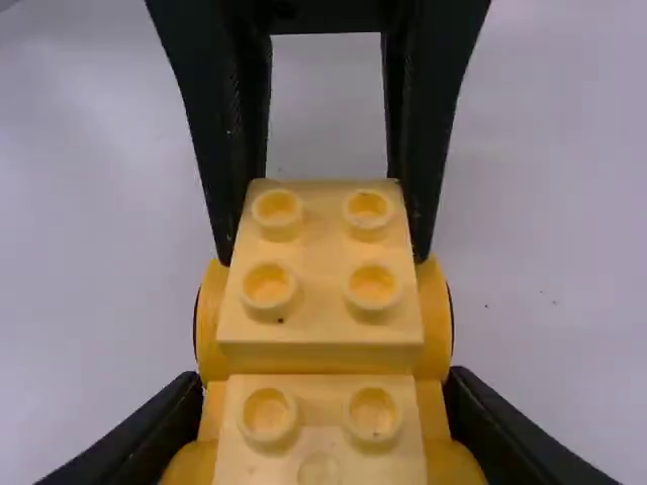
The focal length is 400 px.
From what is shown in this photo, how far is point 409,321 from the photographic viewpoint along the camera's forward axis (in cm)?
6.5

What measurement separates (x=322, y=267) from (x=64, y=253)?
4.65 inches

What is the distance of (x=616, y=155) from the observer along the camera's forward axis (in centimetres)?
16.6

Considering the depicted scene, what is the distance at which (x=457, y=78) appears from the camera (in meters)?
0.07

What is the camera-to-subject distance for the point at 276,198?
3.05 inches

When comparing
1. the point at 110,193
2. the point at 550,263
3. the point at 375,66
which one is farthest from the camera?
the point at 375,66

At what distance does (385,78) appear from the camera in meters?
0.11

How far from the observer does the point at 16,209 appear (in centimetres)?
15.7

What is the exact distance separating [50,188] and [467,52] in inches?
6.69

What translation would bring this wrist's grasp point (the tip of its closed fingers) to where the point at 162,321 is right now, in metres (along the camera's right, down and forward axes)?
(-0.051, -0.012, 0.028)

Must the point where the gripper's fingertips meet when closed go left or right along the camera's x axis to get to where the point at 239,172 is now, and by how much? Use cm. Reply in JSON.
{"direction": "left", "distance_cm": 1.8}

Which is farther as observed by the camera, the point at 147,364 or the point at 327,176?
the point at 327,176

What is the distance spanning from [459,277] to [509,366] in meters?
0.03

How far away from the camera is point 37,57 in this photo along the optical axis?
24.5 cm

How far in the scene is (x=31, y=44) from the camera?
256mm

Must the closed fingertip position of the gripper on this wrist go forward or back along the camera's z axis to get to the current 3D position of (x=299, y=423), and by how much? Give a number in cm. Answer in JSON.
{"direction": "back", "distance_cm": 3.2}

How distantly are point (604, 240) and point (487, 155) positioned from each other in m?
0.06

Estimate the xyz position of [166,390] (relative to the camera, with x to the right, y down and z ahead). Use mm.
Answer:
(-32, 29, 79)

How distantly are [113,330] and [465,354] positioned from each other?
0.346ft

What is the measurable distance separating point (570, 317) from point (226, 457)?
0.11 metres

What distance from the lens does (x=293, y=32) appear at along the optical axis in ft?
0.41

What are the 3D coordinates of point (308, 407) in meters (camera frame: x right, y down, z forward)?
(-0.003, 0.026, 0.064)

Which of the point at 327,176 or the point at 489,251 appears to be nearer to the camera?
the point at 489,251

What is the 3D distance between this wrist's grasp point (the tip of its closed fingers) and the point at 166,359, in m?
0.05

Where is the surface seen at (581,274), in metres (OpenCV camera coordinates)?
(0.084, 0.009, 0.128)

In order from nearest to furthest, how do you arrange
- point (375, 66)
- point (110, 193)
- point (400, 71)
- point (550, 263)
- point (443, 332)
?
point (443, 332)
point (400, 71)
point (550, 263)
point (110, 193)
point (375, 66)

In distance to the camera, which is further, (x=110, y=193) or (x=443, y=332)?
(x=110, y=193)
